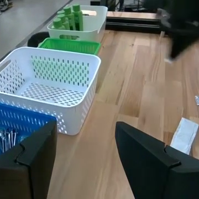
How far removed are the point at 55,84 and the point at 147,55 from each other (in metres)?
0.272

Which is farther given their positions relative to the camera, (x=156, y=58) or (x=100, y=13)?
(x=100, y=13)

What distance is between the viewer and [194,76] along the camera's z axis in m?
0.452

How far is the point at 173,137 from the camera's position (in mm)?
322

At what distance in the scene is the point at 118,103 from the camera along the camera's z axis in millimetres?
380

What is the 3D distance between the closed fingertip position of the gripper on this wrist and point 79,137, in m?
0.213

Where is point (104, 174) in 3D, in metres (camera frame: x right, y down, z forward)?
(0.007, 0.112, 0.271)

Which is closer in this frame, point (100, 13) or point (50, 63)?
point (50, 63)

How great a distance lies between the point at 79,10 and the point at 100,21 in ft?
0.262

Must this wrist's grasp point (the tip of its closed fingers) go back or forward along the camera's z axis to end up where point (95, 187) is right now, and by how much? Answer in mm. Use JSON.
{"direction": "forward", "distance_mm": 146}

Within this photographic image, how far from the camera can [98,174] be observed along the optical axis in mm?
270

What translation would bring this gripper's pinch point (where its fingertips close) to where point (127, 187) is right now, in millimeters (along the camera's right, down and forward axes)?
(46, 104, 150)

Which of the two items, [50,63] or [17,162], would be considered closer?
[17,162]

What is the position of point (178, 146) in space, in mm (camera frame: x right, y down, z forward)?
(126, 76, 309)

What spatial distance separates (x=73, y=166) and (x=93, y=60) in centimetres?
19.7

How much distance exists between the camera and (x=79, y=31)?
1.485 feet

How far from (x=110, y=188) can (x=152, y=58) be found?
36.8 centimetres

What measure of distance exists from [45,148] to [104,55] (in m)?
0.469

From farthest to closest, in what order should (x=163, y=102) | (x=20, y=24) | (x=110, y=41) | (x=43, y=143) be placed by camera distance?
(x=20, y=24) → (x=110, y=41) → (x=163, y=102) → (x=43, y=143)

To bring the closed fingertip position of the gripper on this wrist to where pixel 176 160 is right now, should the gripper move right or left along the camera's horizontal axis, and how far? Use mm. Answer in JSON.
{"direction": "right", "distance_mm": 34}

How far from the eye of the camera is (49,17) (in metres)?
3.101

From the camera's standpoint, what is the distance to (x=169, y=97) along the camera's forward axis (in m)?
0.398

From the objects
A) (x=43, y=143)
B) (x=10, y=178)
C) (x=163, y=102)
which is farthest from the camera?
(x=163, y=102)

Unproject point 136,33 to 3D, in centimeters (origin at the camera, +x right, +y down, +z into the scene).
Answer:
(11.9, -22.0, 62.2)

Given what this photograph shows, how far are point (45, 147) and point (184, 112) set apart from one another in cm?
34.8

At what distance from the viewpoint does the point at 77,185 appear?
0.839 feet

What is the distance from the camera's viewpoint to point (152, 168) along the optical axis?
71 millimetres
